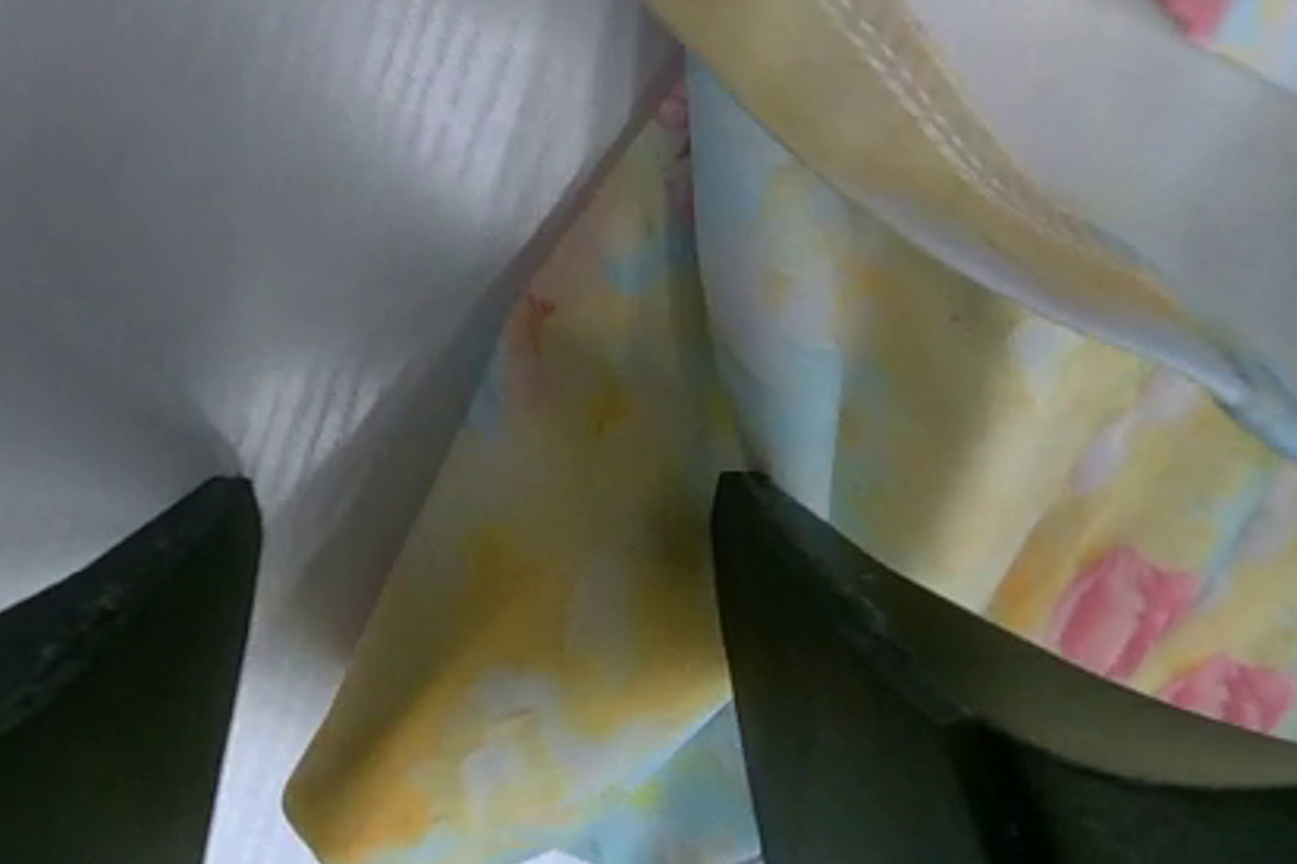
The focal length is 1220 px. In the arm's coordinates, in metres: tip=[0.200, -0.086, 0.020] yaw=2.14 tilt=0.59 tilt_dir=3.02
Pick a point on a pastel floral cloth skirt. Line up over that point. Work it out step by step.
Pastel floral cloth skirt: at (1044, 221)
Where the gripper would land: (464, 484)
Error right in the picture ≈ 0.062 m
Error up in the picture ≈ 0.033 m
Picture right, in the arm's axes = (cos(yaw), sin(yaw)) = (cos(2.14), sin(2.14)) = (-0.539, 0.842)
Picture up, in the arm's axes = (-sin(yaw), cos(yaw)) = (-0.842, -0.539)
Move = error right × picture right + error up × picture up = 0.062 × (-0.539, 0.842) + 0.033 × (-0.842, -0.539) = (-0.061, 0.034) m
Target = tip + move = (0.200, -0.086) + (-0.061, 0.034) = (0.139, -0.052) m
Distance to move = √((-0.061)² + 0.034²) = 0.070 m
Already lined up (within 0.02 m)? 0.070 ≥ 0.02, so no
